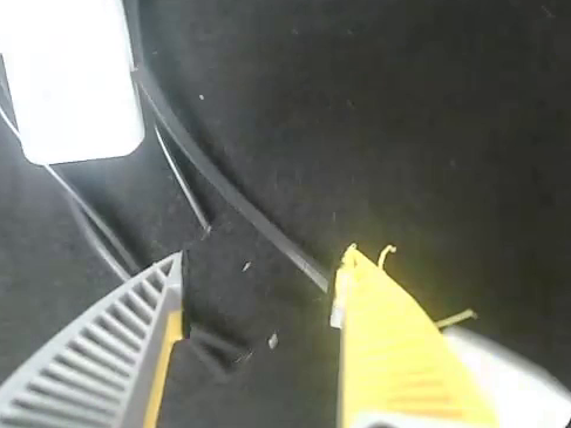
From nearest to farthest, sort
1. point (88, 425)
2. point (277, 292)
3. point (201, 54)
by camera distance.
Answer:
point (88, 425) < point (201, 54) < point (277, 292)

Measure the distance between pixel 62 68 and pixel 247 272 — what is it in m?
0.086

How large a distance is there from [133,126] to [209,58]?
0.113ft

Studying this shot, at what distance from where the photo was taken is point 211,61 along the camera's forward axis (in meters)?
0.157

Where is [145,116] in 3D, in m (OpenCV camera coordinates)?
(-0.043, -0.030, 0.159)

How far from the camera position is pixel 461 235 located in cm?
18.1

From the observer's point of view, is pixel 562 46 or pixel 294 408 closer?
pixel 562 46

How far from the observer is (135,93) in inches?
5.78

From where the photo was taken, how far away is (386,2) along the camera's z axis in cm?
15.7

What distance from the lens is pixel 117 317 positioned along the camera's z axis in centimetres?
10.5

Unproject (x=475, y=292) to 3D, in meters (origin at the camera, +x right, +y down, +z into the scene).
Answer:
(0.064, 0.026, 0.187)

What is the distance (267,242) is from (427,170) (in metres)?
0.056

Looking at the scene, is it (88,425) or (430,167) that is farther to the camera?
(430,167)

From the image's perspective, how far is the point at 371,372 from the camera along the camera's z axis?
9.4 centimetres

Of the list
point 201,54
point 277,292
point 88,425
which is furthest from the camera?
point 277,292

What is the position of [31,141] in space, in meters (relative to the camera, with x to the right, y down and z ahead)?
(-0.066, -0.019, 0.134)

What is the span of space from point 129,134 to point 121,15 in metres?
0.032

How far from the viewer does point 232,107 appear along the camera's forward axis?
16.1 cm

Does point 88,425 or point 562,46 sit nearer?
point 88,425

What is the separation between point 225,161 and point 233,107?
0.056 feet

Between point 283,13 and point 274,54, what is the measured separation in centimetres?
1.2

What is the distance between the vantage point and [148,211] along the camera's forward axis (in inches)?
6.64

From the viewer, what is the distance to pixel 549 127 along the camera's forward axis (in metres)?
0.172
